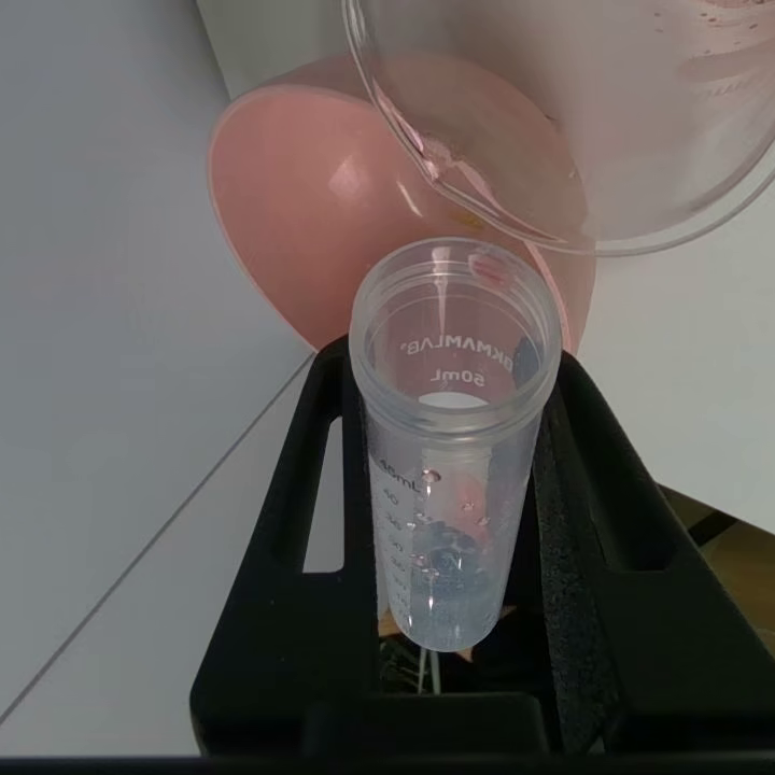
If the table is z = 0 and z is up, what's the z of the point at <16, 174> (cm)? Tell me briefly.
Measured up from the table, the point at <16, 174> is at 11.7 centimeters.

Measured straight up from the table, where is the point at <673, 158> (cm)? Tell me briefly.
Measured up from the table, the point at <673, 158> is at 0.0 centimeters.

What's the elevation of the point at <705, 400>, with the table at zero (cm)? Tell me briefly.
The point at <705, 400> is 0.0 centimeters above the table.

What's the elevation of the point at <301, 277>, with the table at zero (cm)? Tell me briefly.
The point at <301, 277> is 6.6 centimeters above the table.

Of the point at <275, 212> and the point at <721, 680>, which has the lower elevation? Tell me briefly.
The one that's lower is the point at <275, 212>.

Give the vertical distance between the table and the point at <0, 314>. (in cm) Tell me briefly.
The point at <0, 314> is 15.6 centimeters above the table.

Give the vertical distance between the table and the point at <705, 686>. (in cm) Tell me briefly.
Relative to the table, the height of the point at <705, 686> is 18.5 centimeters.

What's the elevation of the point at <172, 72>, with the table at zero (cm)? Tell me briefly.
The point at <172, 72> is 3.3 centimeters above the table.

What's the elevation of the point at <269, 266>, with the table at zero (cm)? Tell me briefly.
The point at <269, 266> is 7.4 centimeters above the table.

